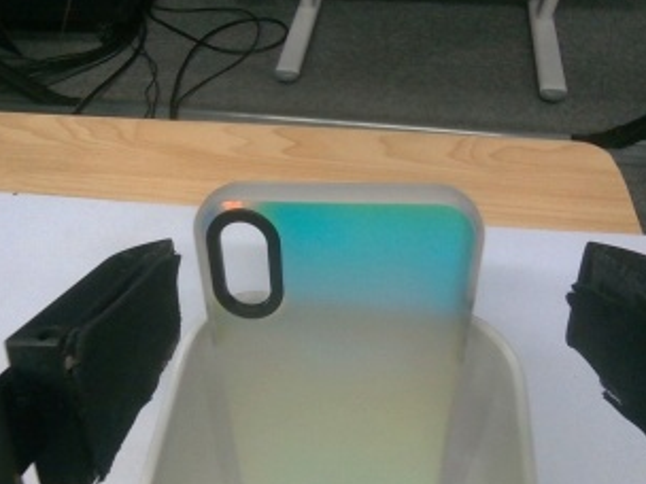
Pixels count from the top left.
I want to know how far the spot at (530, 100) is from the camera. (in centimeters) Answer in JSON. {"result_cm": 128.0}
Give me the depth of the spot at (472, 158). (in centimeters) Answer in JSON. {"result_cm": 32.9}
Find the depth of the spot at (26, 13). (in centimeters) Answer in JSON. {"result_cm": 129.3}
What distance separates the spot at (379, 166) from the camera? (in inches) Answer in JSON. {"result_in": 12.9}
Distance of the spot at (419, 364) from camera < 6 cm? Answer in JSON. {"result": false}
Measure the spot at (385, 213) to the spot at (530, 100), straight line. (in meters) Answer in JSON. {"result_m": 1.358}
